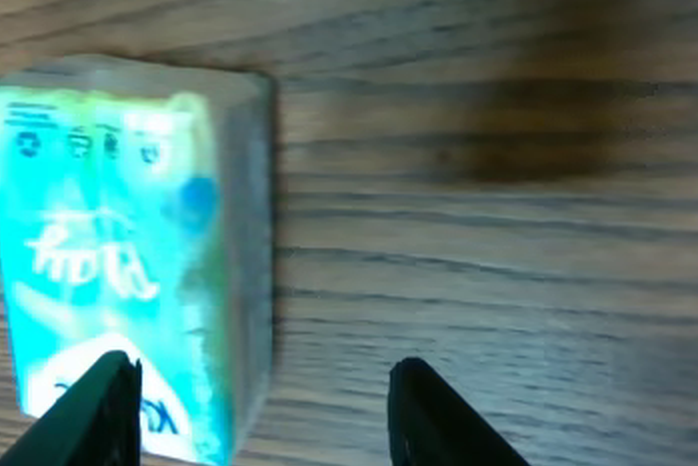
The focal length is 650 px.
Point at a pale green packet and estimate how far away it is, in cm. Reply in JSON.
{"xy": [125, 143], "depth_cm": 10.9}
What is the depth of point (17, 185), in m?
0.12
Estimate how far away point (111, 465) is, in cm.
7.9
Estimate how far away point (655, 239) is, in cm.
11.2
